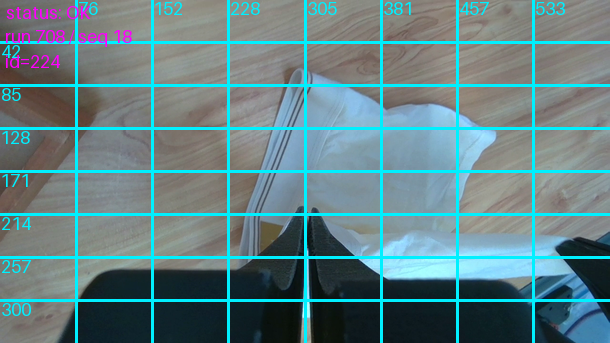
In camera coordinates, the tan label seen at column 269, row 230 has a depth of twenty-five centimetres.
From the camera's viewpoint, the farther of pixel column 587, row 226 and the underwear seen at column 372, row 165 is pixel column 587, row 226.
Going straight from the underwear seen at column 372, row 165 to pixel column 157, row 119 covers seventeen centimetres.
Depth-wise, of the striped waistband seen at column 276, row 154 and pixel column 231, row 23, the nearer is pixel column 231, row 23.
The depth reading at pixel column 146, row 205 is twenty-one centimetres.
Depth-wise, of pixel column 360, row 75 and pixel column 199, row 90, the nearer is pixel column 199, row 90.
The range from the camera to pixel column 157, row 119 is twenty centimetres.
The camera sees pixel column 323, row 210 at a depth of twenty-six centimetres.
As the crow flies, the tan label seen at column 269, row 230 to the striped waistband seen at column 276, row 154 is six centimetres.
